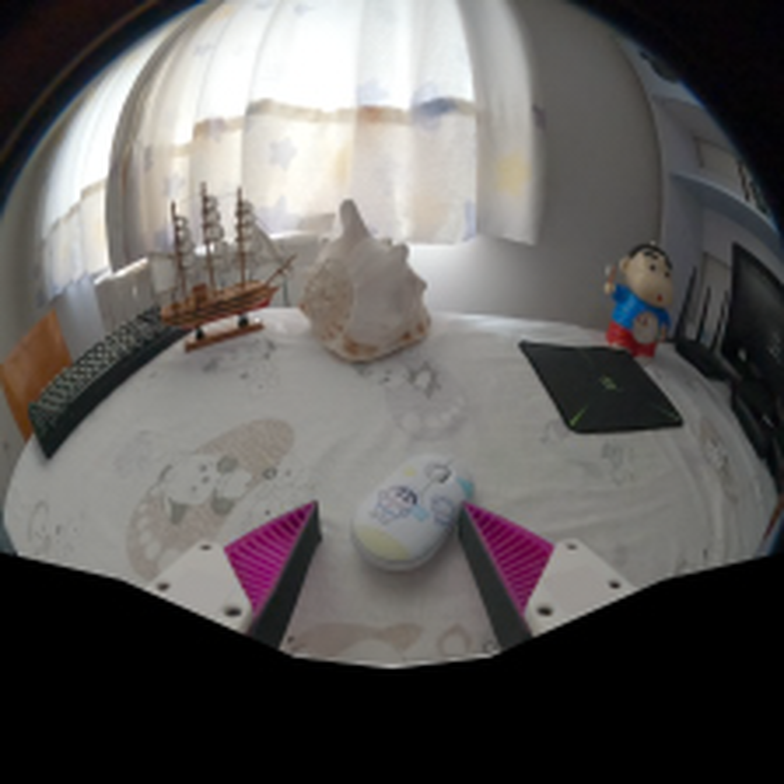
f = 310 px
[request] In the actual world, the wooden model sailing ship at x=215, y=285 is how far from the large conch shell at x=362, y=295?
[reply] About 22.4 centimeters.
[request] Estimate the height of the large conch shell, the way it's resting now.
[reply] About 15.1 centimeters.
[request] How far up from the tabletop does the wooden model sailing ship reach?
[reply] About 18.5 centimeters.
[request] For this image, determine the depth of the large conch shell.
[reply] About 34.7 centimeters.
